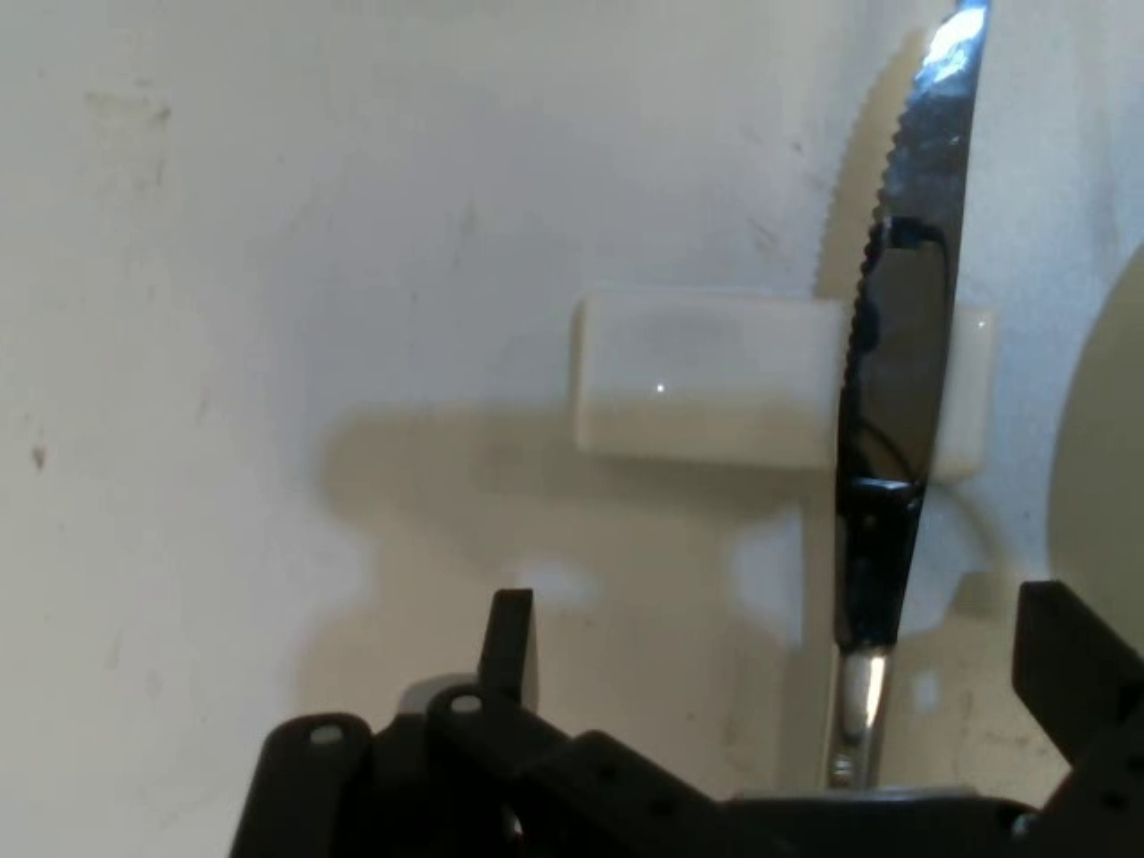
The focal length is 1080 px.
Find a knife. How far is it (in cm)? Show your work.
Position in the image: (891, 410)
Opposite edges: (845, 385), (940, 398)
Apparent size = sqrt((940 - 845)**2 + (398 - 385)**2) = 96 px
Real size ~ 1.7 cm
Distance = focal length * real size / apparent size = 1080 * 1.7 / 96 = 19.1 cm
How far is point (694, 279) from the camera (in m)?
0.216
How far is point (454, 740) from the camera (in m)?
0.120
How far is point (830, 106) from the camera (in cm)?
21.0
